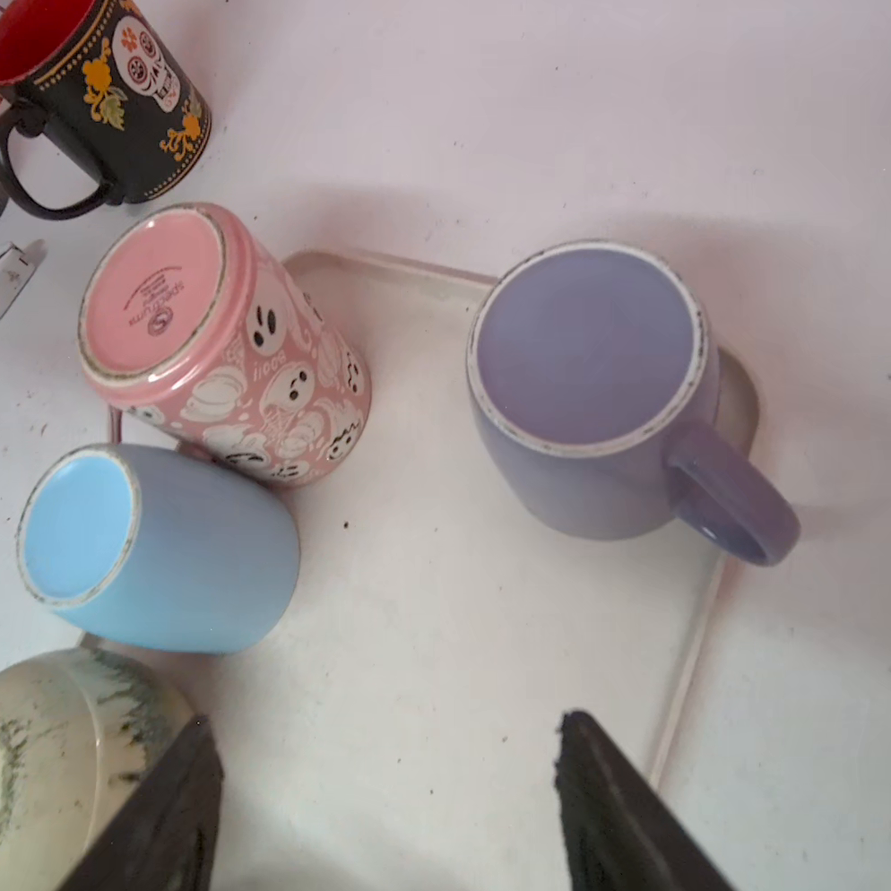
(1) Would pushing the purple mug at (593, 366) toward the gripper mean moving it rightward in the camera's view?
Solution: no
(2) Using screen coordinates where y increases downward, is the dy needed to move a cursor from the purple mug at (593, 366) to the blue mug at (157, 549) negative or positive?
Solution: positive
(3) Measuring each object's horizontal distance from the right edge of the image, which is farther, the blue mug at (157, 549) or the purple mug at (593, 366)?
Solution: the blue mug
(4) Should a centred tool travel away from or towards the left side of the frame to grab the pink mug at (211, 350)?
Solution: towards
(5) Pulled directly away from the camera, would the pink mug at (211, 350) lead the way ahead of the black mug at (85, 74)?
Solution: no
(6) Raising the minimum range of a depth filter until one of the blue mug at (157, 549) or the black mug at (85, 74) is dropped, which goes first?
Solution: the blue mug
